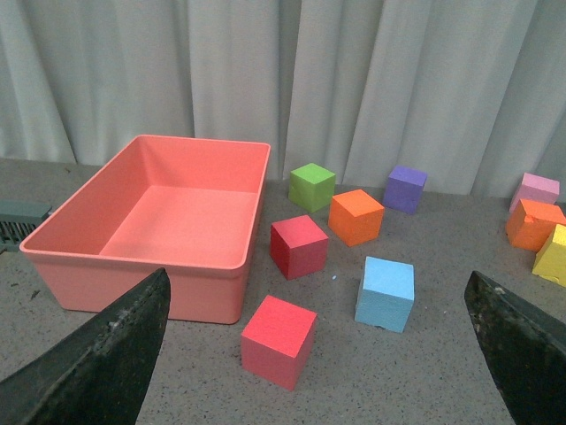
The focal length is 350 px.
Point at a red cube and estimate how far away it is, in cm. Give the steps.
Location: (278, 336)
Opposite edges: (260, 376), (293, 304)
Span in the image = √((293 - 260)² + (376 - 304)²) = 79 px
True span ≈ 8.0 cm
Depth = focal length · true span / span in the image = 350 · 8.0 / 79 = 35.4 cm
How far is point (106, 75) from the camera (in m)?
0.665
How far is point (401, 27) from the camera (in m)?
0.561
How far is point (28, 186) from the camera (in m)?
0.668
